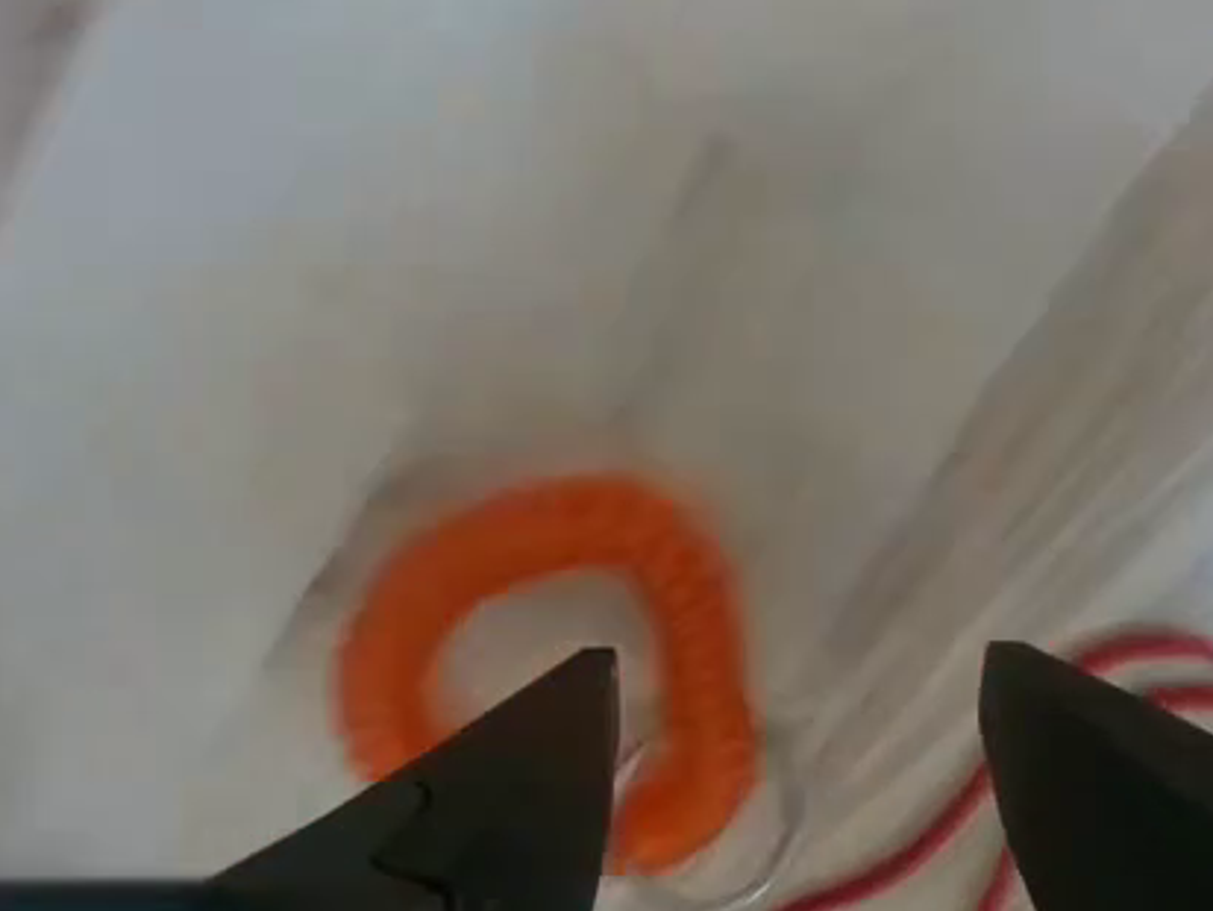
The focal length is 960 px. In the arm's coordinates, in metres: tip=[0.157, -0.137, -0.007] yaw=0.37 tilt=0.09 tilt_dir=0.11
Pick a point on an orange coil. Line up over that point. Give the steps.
Orange coil: at (565, 524)
Where the gripper would land: (802, 651)
Offset right in the image ≈ -0.028 m
Offset up in the image ≈ 0.018 m
Image right, in the arm's axes = (cos(yaw), sin(yaw)) = (cos(0.37), sin(0.37)) = (0.932, 0.362)
Image up, in the arm's axes = (-sin(yaw), cos(yaw)) = (-0.362, 0.932)
Move = offset right × image right + offset up × image up = -0.028 × (0.932, 0.362) + 0.018 × (-0.362, 0.932) = (-0.033, 0.007) m
New position = tip + move = (0.157, -0.137) + (-0.033, 0.007) = (0.124, -0.130) m
Distance to move = √((-0.033)² + 0.007²) = 0.034 m
Lined up already (within 0.02 m)? 0.034 ≥ 0.02, so no
